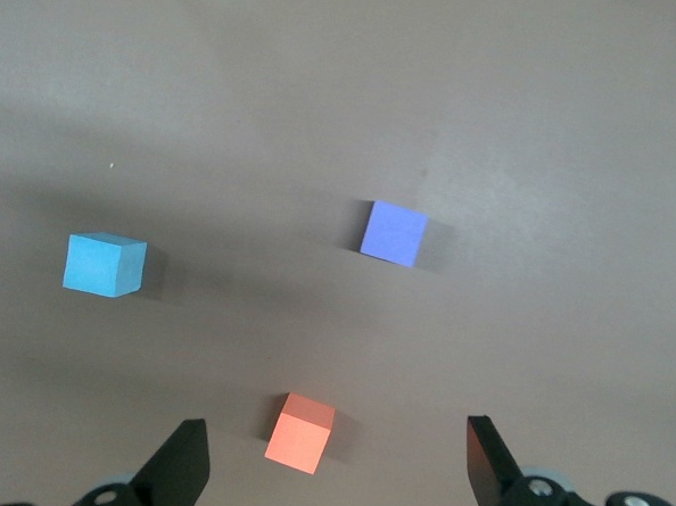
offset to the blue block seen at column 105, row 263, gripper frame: left by 0.28 m, up by 0.02 m, forward by 0.33 m
